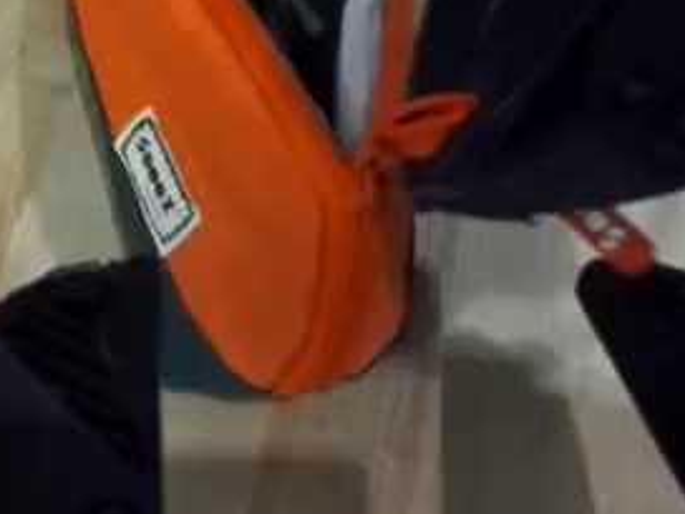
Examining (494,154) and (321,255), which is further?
(321,255)

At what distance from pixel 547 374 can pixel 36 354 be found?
0.626 feet

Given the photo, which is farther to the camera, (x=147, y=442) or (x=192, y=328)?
(x=192, y=328)

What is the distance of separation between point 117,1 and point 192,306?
8.5 cm

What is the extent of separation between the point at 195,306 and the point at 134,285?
0.075 m

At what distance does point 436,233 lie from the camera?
1.029 ft

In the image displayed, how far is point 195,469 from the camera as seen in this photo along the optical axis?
10.35 inches

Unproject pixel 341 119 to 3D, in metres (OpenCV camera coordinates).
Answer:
(-0.001, -0.031, 0.212)

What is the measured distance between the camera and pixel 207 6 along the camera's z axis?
0.207 meters

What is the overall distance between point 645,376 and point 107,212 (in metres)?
0.168

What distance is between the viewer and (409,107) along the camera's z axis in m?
0.194

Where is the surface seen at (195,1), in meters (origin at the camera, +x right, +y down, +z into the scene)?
(-0.034, -0.059, 0.209)

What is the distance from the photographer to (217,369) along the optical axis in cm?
27.2

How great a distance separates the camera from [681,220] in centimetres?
34.0

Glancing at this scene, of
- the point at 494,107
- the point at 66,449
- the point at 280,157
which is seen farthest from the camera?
the point at 280,157

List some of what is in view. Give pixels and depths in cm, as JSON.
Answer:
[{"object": "bag", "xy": [232, 127], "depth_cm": 21.2}]

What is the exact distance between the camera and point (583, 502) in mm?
292

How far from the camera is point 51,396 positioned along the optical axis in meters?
0.141
